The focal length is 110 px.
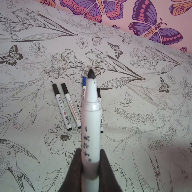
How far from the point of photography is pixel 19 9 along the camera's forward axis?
0.402 m

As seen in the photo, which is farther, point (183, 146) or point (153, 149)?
point (183, 146)

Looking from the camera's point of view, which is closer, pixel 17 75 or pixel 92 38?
pixel 17 75

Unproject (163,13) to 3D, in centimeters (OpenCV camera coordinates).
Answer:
(32.7, -37.6, 54.0)

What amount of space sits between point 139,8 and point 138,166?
61.1cm

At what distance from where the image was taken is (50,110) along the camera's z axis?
296 mm

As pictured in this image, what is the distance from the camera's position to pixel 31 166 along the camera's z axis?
23.5cm

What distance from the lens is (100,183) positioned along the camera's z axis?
61mm

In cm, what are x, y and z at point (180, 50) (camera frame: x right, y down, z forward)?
(53.4, -26.9, 71.5)

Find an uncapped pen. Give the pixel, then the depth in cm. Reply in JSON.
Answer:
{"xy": [90, 124], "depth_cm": 6.6}

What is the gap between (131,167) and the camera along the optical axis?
311mm

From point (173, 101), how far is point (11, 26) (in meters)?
0.690

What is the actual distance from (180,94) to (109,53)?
37.5 centimetres

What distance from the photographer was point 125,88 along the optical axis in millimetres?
424

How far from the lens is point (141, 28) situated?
59.6 centimetres

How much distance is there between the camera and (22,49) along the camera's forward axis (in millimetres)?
339

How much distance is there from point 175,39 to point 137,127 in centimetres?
60.2

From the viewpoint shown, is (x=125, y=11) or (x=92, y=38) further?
(x=125, y=11)
